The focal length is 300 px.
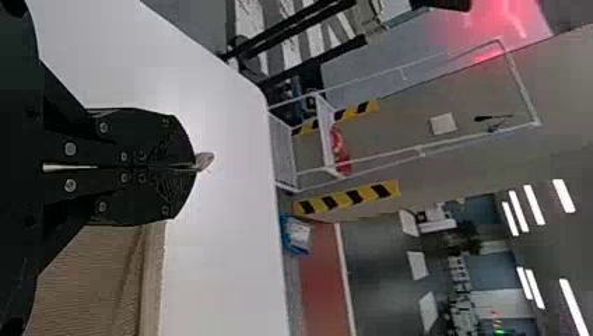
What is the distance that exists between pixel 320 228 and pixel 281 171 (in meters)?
0.822

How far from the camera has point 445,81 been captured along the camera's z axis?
198.9cm

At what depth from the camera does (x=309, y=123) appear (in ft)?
7.934

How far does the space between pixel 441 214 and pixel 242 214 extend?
8.954 metres

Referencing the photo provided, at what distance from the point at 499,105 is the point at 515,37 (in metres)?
0.493

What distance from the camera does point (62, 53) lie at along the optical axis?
32.9cm

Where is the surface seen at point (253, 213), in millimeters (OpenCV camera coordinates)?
(-75, 82, 532)

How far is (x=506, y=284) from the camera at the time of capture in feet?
38.323

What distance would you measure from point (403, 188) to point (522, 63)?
101.0 cm

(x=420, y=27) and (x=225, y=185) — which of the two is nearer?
(x=225, y=185)

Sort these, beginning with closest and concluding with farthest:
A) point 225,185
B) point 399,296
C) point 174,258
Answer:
point 174,258, point 225,185, point 399,296

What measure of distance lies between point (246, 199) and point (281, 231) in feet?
5.192

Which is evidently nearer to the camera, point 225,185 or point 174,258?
point 174,258

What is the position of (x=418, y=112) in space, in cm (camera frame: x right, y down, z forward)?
(81.8, -36.2, 202.3)

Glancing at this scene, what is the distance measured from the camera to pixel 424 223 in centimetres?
838.0

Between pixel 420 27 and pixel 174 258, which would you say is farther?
pixel 420 27

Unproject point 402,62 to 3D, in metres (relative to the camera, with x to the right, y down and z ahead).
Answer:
(0.766, -0.759, 2.194)

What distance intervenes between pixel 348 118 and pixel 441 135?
65.9 cm

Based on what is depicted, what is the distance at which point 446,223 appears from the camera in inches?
323.02

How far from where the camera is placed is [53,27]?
0.330 m

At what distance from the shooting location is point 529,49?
178.0 centimetres

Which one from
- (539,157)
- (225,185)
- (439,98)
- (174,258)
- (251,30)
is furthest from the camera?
(251,30)

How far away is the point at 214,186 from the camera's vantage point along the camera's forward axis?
1.539 feet
